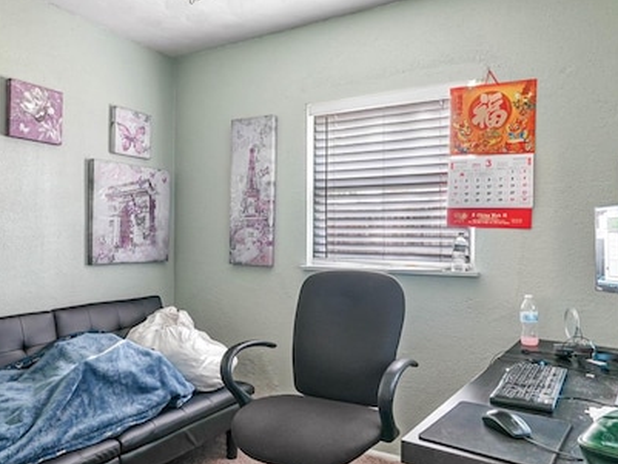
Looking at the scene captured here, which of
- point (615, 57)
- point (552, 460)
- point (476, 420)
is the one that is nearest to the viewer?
point (552, 460)

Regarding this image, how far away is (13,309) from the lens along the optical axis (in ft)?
8.29

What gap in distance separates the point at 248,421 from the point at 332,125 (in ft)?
6.10

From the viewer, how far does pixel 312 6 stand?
2.78 metres

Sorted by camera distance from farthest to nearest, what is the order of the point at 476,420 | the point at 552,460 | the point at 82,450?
the point at 82,450
the point at 476,420
the point at 552,460

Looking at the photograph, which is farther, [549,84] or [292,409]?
[549,84]

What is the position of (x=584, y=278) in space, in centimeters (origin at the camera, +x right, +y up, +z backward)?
(127, -21, -236)

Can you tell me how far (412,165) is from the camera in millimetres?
2811

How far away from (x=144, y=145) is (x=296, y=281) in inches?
56.0

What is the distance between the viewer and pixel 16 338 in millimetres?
2387

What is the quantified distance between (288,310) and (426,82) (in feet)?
5.22

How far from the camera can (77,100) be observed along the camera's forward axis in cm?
283

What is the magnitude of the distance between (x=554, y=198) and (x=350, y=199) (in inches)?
42.7

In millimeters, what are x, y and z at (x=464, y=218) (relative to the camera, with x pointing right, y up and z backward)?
(807, 74, -2607)

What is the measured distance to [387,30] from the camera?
110 inches

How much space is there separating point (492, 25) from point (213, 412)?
2459mm

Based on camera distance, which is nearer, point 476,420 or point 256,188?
point 476,420

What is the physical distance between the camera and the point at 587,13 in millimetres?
2346

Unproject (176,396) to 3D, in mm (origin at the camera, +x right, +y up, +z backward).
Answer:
(-663, -818, -2352)

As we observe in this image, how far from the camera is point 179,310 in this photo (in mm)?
3220

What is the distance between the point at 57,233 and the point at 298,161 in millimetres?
1534

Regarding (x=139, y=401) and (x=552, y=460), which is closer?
(x=552, y=460)

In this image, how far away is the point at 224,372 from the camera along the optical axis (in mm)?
2109
